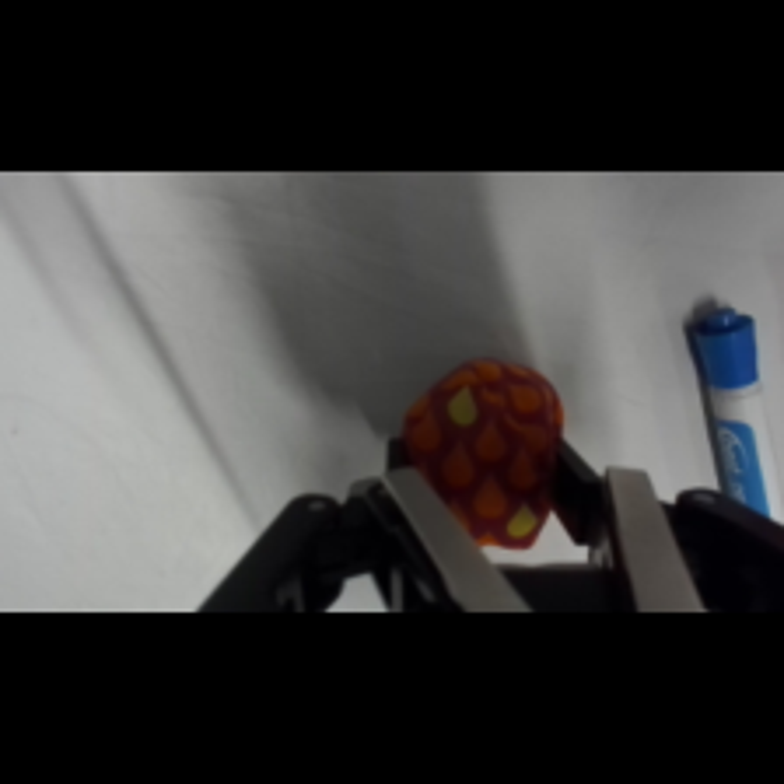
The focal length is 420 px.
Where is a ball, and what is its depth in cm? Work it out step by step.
Location: (488, 453)
Endpoints: (405, 441), (554, 461)
Size in pixels = sqrt((554 - 405)^2 + (461 - 441)^2) = 150 px
Actual size: about 4.7 cm
Depth = focal length * actual size / size in pixels = 420 * 4.7 / 150 = 13.2 cm
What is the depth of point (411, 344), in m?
0.17
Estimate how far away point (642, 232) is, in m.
0.15
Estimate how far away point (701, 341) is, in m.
0.16
